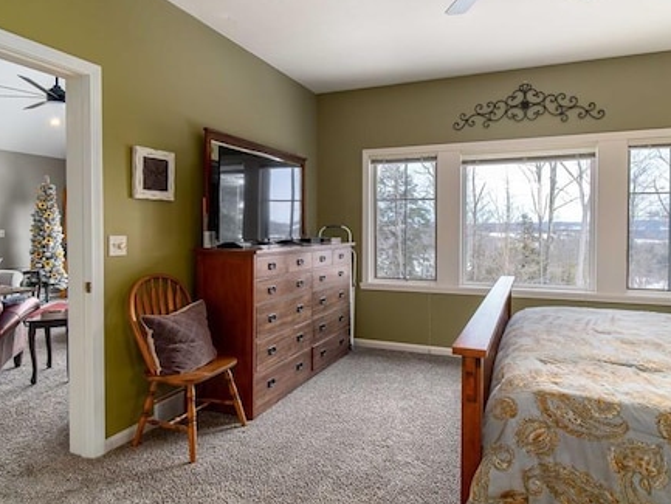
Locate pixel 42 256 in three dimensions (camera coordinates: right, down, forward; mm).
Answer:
(-4574, 60, 7037)

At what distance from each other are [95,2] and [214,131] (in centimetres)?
100

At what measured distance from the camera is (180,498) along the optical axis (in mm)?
2119

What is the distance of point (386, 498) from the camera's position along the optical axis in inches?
82.1

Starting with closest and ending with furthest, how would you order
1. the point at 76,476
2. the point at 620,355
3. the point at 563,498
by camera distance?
the point at 563,498, the point at 620,355, the point at 76,476

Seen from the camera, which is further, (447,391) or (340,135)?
(340,135)

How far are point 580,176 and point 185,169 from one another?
11.0 feet

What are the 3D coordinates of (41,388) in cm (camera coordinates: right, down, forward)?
(-232, 107, 358)

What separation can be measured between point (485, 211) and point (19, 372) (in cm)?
449

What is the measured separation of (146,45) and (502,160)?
314 centimetres

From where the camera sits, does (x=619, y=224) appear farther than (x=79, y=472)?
Yes

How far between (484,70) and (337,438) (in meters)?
3.41

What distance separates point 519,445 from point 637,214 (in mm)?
3238

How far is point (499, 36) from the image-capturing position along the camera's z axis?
128 inches

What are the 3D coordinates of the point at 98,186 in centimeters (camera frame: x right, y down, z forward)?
(-129, -36, 243)

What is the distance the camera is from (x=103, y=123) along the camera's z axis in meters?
2.45

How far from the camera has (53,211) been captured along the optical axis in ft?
23.1

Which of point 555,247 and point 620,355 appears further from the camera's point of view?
point 555,247

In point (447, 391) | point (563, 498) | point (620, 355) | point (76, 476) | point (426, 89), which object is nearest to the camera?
point (563, 498)

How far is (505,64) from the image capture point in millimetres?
3810

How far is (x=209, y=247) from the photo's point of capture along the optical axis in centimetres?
312

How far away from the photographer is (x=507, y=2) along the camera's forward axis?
272cm

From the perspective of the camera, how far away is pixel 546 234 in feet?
13.1
